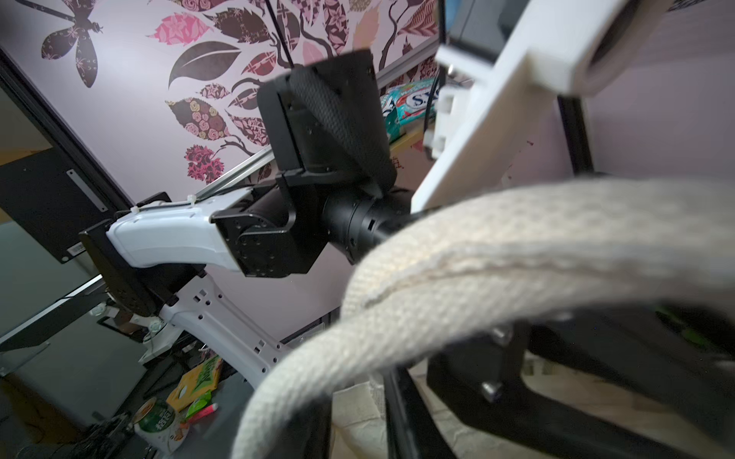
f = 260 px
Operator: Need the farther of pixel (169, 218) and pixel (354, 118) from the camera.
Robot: pixel (169, 218)
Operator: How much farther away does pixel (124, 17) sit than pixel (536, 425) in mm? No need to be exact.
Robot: 428 mm
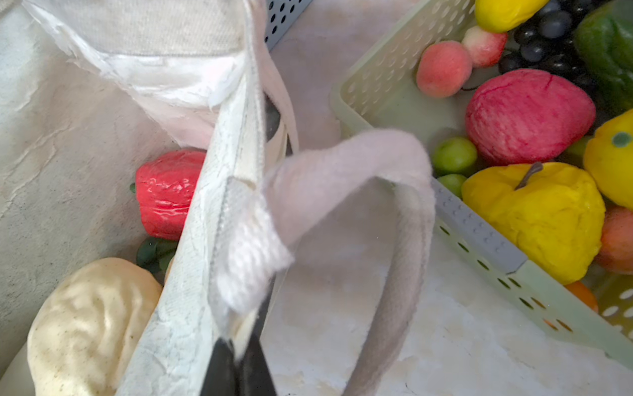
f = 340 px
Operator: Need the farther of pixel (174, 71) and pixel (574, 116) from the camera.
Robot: pixel (574, 116)
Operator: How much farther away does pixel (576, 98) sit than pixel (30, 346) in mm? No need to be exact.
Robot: 116 mm
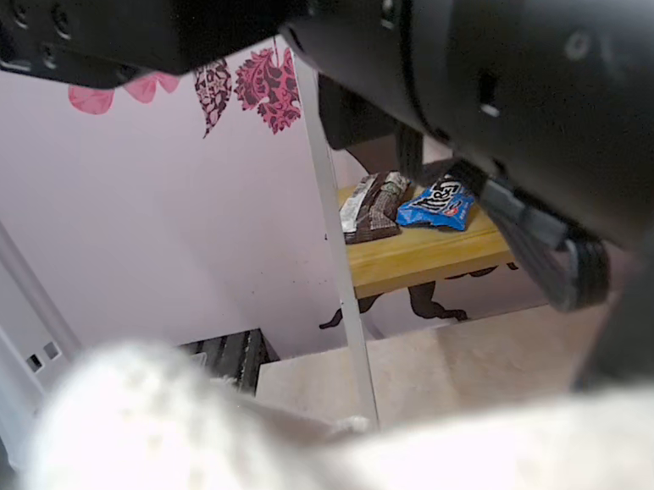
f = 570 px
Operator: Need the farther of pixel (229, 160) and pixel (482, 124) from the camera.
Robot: pixel (229, 160)
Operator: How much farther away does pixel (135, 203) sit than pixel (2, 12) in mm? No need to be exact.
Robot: 517 mm
